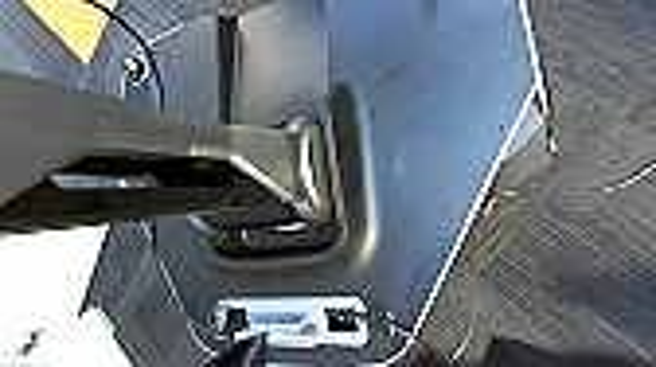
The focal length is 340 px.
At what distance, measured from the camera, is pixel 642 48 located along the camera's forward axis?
50.3 centimetres

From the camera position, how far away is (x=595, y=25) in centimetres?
52.4

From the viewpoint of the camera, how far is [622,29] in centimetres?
51.2

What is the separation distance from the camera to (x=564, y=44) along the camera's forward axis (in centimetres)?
54.3

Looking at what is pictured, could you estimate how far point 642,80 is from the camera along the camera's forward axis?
504 millimetres

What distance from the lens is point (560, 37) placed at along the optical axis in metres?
0.54

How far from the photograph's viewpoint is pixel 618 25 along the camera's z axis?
513 mm

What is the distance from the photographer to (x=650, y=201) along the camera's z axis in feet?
1.66

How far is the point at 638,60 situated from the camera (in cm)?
50.5
